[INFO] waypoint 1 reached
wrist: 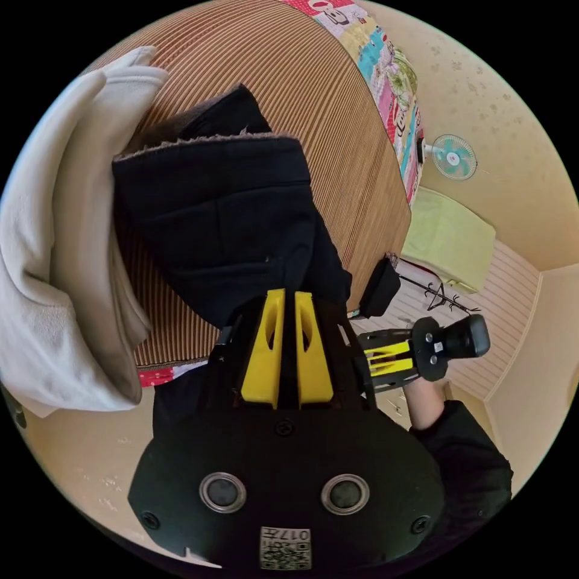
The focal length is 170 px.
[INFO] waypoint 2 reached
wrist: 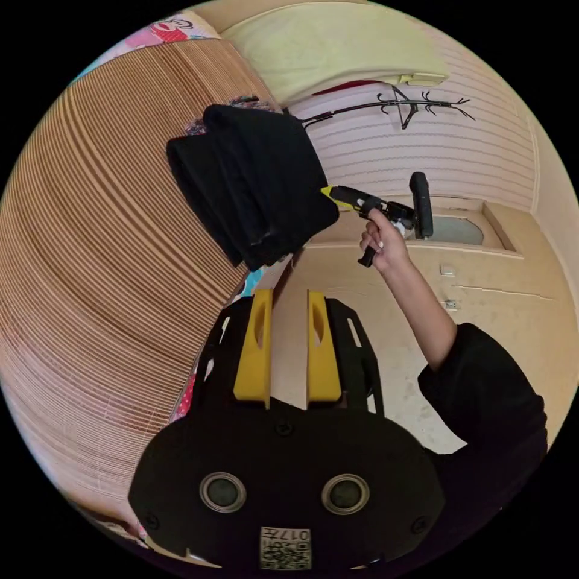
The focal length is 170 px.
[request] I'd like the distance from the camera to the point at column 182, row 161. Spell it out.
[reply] Twenty-three centimetres.
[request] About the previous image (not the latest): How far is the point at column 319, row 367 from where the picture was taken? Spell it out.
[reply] Seven centimetres.
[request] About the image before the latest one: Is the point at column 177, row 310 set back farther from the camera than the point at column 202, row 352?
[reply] No.
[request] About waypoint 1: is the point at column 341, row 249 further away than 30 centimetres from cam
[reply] Yes.
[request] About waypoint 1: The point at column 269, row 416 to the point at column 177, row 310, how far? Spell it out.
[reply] Eighteen centimetres.
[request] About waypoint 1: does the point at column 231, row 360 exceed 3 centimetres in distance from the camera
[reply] Yes.
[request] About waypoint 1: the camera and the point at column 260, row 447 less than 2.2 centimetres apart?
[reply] No.
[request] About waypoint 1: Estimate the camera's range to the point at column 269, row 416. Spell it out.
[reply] Five centimetres.
